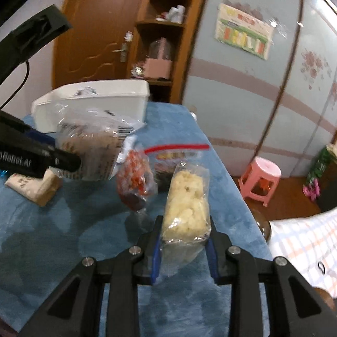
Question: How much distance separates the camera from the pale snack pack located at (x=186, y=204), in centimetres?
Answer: Approximately 10 cm.

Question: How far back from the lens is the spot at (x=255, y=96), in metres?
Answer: 0.92 m or so.

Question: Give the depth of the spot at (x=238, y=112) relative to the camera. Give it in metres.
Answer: About 0.99 m.

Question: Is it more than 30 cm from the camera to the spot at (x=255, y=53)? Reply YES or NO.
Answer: YES.

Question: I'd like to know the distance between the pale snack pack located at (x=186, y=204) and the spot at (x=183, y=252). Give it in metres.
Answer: That's roughly 0.03 m.

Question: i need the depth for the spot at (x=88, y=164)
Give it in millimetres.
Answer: Looks like 152 mm.

